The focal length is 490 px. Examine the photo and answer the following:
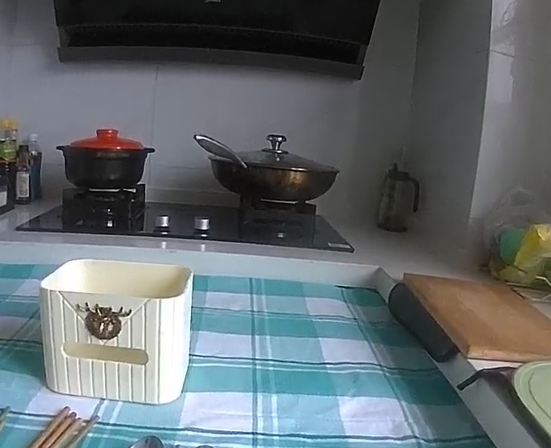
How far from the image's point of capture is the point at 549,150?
1036 mm

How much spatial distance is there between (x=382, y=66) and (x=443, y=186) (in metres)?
0.488

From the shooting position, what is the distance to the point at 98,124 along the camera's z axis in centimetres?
144.1

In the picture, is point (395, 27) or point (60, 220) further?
point (395, 27)

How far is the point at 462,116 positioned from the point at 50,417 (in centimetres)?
108.8

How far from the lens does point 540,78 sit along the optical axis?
40.14 inches

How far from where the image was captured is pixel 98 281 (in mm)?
592

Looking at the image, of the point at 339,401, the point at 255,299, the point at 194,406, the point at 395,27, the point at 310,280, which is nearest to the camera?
the point at 194,406

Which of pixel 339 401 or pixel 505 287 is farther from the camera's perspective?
pixel 505 287

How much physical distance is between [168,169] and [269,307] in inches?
30.89

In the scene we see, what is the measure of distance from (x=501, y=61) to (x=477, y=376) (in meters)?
0.798

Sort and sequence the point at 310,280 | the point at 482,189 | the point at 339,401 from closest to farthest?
1. the point at 339,401
2. the point at 310,280
3. the point at 482,189

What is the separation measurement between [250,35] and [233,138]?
324 millimetres

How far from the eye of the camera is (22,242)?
0.921 metres

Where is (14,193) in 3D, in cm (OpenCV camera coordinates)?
(-75.7, -11.8, 130.9)

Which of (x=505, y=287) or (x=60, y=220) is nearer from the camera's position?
(x=505, y=287)

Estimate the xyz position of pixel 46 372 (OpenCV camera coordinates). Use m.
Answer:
(-0.265, 0.163, 0.505)

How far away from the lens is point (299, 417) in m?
0.512

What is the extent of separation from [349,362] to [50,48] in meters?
1.322

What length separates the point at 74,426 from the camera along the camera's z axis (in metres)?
0.433

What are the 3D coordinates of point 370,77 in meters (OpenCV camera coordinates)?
(0.298, -0.467, 1.490)

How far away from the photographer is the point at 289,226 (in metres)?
1.192

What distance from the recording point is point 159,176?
1.489 metres
